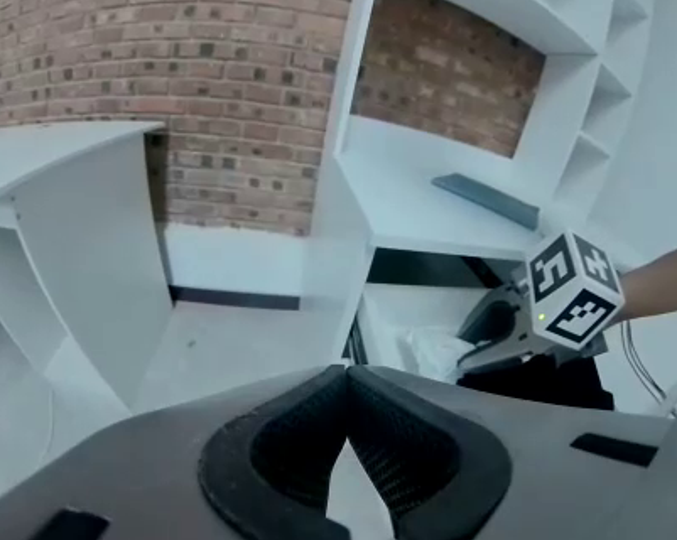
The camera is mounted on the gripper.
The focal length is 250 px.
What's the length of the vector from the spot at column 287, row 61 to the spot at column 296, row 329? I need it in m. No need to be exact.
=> Approximately 0.98 meters.
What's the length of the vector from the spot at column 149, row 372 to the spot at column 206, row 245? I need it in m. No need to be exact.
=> Approximately 0.51 meters.
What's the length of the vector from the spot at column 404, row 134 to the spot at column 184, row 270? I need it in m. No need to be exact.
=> Approximately 0.97 meters.
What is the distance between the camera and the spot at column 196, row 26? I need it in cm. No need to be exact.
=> 48 centimeters, roughly.
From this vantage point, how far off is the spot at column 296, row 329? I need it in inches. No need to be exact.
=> It's about 42 inches away.
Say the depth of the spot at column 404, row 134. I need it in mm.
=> It's 705 millimeters away.
